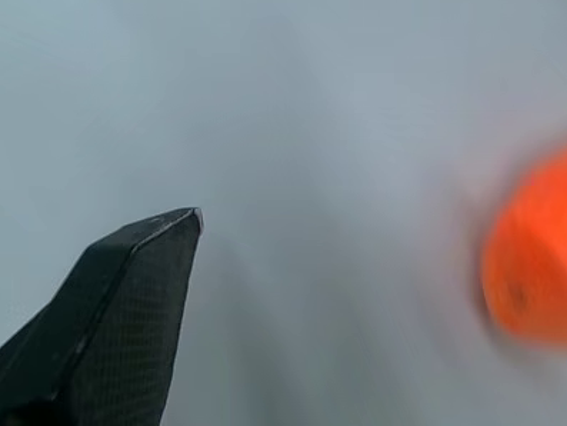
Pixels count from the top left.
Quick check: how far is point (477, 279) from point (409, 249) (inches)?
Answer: The estimated distance from point (409, 249) to point (477, 279) is 1 in.
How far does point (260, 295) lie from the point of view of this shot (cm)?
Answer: Along the camera's viewing axis, point (260, 295) is 14 cm out.
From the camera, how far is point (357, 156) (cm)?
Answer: Point (357, 156) sits 16 cm from the camera.
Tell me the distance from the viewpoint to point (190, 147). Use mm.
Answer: The range from the camera to point (190, 147) is 147 mm.
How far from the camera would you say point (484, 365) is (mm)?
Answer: From the lens, point (484, 365) is about 161 mm away.
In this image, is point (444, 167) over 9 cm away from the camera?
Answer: yep
